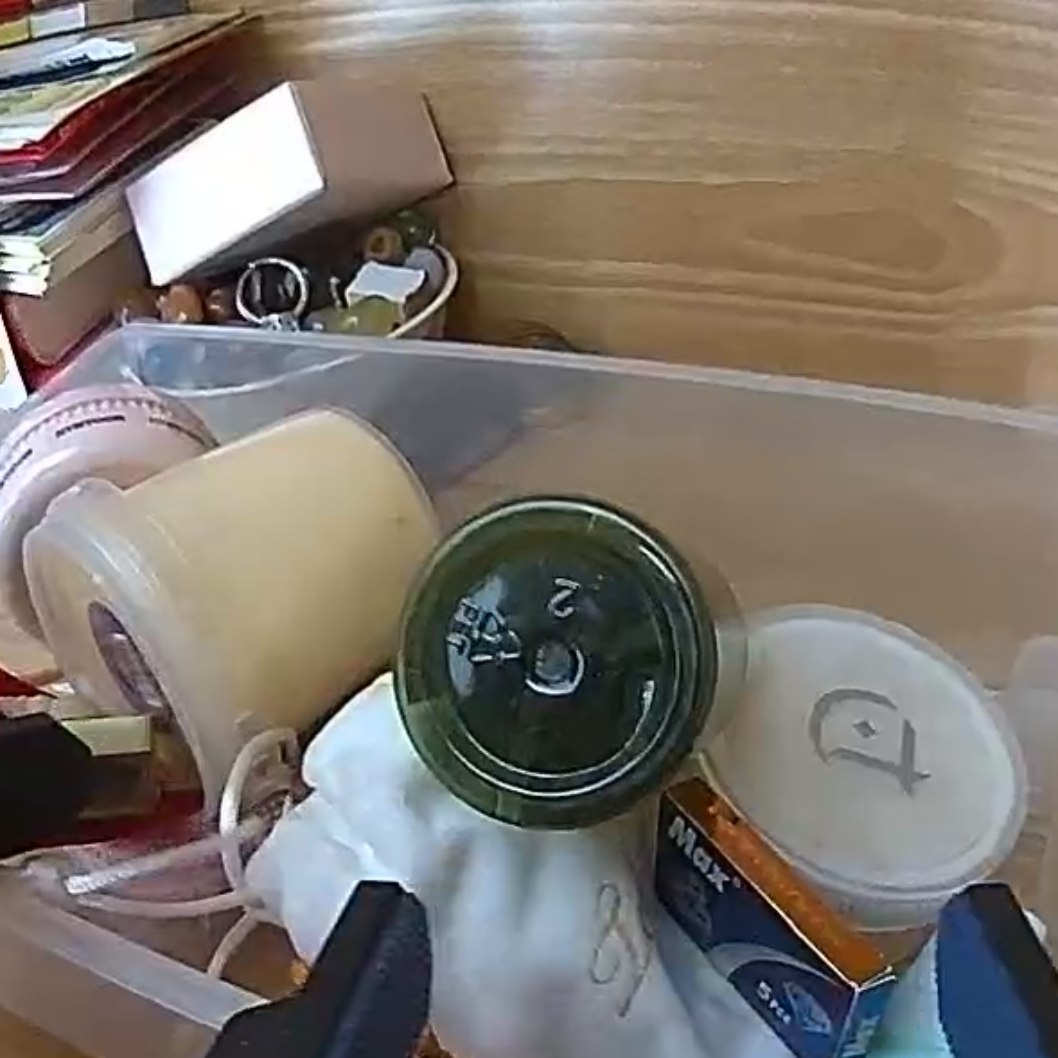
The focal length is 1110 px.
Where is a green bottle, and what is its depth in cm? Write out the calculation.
Location: (557, 667)
Edge pixels: (555, 496), (555, 830)
Apparent span = 830 − 496 = 334 px
Real span ≈ 4.0 cm
Depth = focal length × real span ÷ apparent span = 1110 × 4.0 ÷ 334 = 13.3 cm
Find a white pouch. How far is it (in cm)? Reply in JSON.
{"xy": [552, 934], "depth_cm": 15.2}
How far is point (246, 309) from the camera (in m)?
0.29
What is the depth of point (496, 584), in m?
0.13
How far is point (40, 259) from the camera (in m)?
0.27
